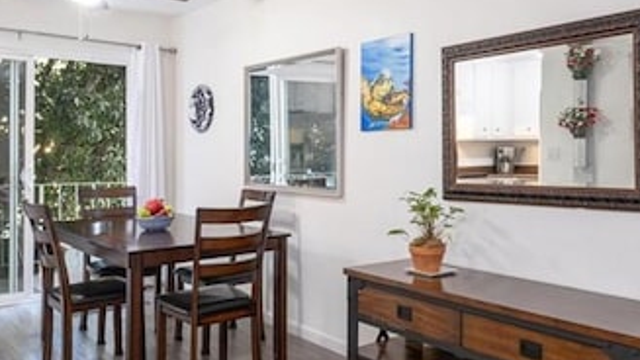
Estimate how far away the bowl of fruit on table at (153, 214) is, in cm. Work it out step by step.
Edge pixels: (137, 216), (174, 216)
Actual span: about 21.5 cm
Span in pixels = 174 - 137 = 37 px
Focal length: about 610 px
Depth = focal length * actual span / span in pixels = 610 * 21.5 / 37 = 354.5 cm
